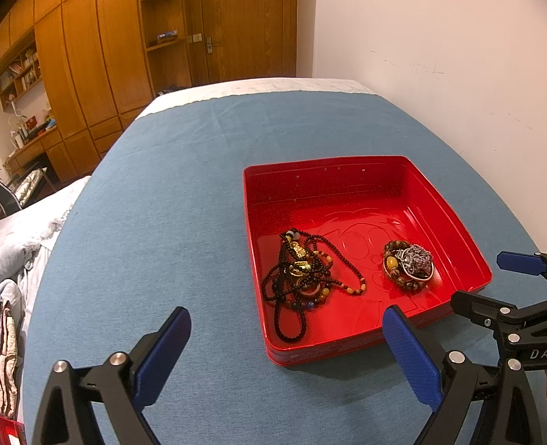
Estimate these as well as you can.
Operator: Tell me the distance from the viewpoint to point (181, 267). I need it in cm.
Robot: 28 centimetres
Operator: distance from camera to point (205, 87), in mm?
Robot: 905 millimetres
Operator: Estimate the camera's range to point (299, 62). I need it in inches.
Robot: 79 inches
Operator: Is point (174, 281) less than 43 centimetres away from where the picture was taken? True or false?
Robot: true
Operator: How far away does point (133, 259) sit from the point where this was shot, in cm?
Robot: 29 centimetres
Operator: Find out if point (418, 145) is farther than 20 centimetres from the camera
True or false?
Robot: true
